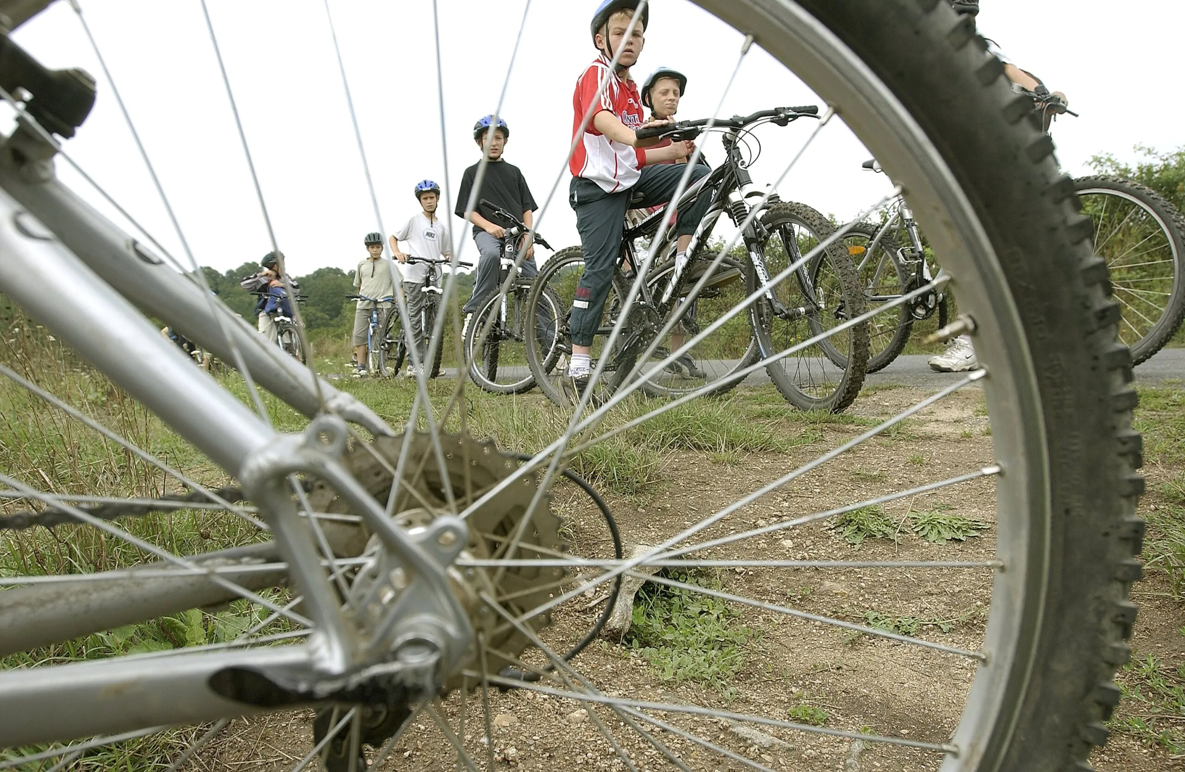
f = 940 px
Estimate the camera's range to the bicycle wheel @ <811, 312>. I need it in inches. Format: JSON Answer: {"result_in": 109.8}
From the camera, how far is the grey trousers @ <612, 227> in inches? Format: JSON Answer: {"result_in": 119.8}
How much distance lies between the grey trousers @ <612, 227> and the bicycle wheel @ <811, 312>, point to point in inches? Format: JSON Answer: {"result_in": 27.7}
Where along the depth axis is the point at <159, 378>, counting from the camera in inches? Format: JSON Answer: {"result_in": 40.6}
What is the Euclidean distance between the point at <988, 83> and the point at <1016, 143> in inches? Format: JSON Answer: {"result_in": 3.2}
